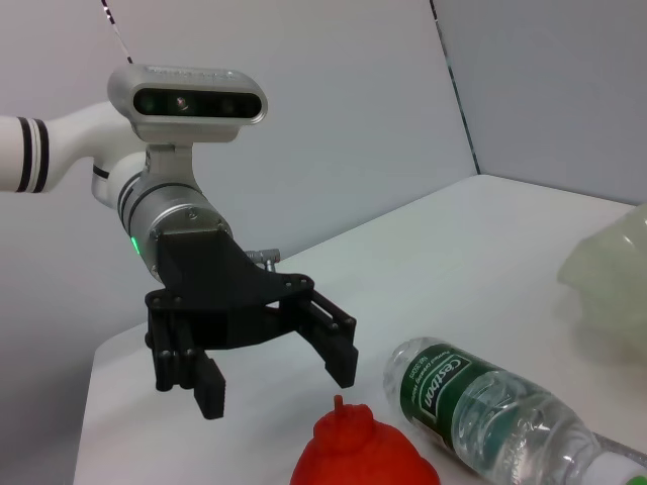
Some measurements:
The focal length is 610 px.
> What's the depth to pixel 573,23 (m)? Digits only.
0.602
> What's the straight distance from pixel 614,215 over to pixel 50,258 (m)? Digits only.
0.657
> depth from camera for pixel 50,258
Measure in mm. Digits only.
773
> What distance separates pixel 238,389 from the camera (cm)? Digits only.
56.4
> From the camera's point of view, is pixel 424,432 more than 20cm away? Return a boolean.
True
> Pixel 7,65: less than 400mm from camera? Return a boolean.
False
